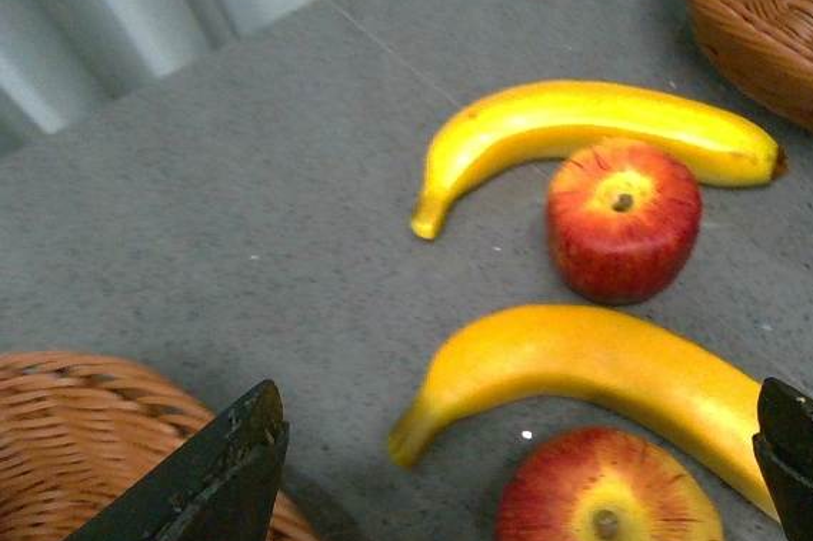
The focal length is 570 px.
1. alignment move for the apple basket at x=112, y=416?
13.6 cm to the left, then 8.2 cm down
2. In the gripper frame, how far must I translate up or down so I'm aligned with the banana basket at x=782, y=56?
2.1 cm up
3. How far should I advance the hand so its fingertips are level with the banana basket at x=782, y=56?
~21.1 cm
4. how far the gripped banana at x=602, y=356 from gripper fingers
~13.3 cm
5. Does the banana basket at x=782, y=56 lie on the left-hand or right-hand side of the gripper?
right
6. Tell me the distance from the camera to the apple basket at x=112, y=416.
~20.9 cm
